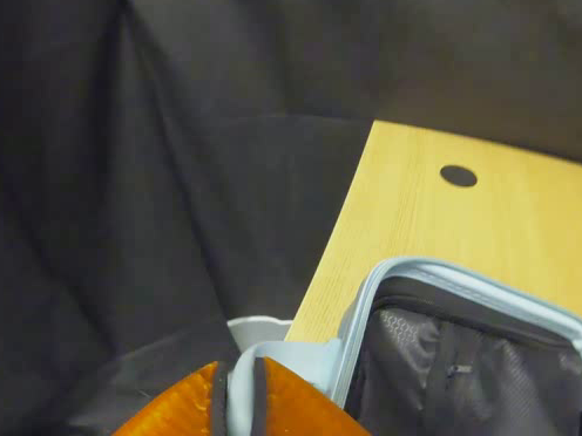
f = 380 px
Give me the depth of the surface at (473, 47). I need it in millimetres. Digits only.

430

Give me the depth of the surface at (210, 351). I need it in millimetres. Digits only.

801

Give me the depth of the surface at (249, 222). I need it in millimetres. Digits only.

736

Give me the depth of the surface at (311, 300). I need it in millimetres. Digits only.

318

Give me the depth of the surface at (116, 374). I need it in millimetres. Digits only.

679

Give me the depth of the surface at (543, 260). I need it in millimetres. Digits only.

349

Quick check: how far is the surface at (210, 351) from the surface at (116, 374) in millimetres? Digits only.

225

